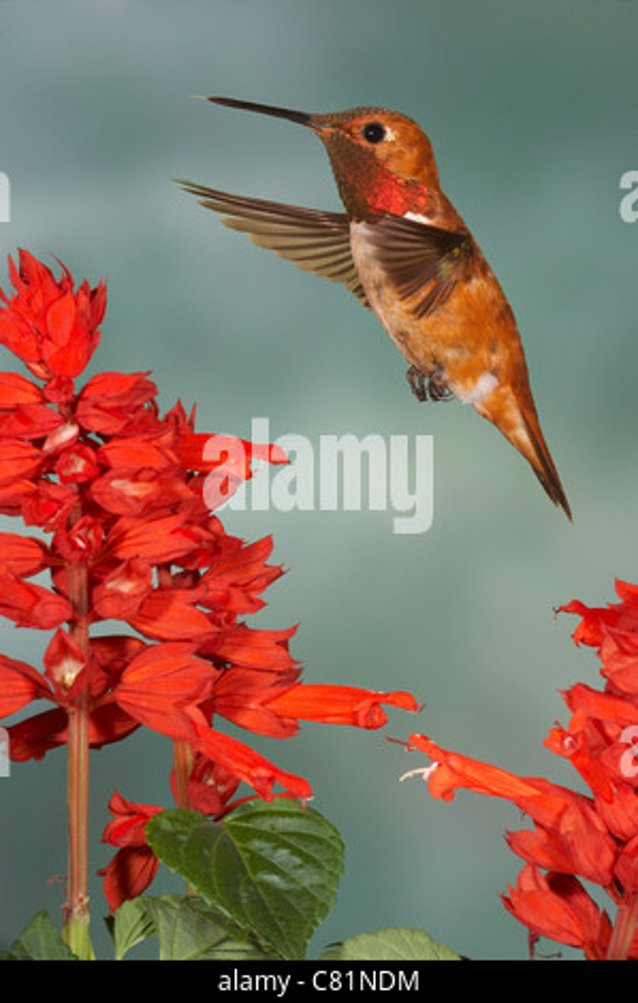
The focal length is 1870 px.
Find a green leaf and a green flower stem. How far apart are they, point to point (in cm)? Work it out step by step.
Green leaf: at (257, 867), depth ~ 30.2 cm
Green flower stem: at (80, 786), depth ~ 30.3 cm
Gap across the image ~ 3.2 cm
Depth gap = 30.3 - 30.2 = 0.1 cm
Distance = sqrt(gap across the image**2 + depth gap**2) = sqrt(3.2**2 + 0.1**2) = 3.2 cm
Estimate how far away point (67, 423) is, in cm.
30.7
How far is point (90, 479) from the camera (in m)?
0.305
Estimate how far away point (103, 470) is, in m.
0.308
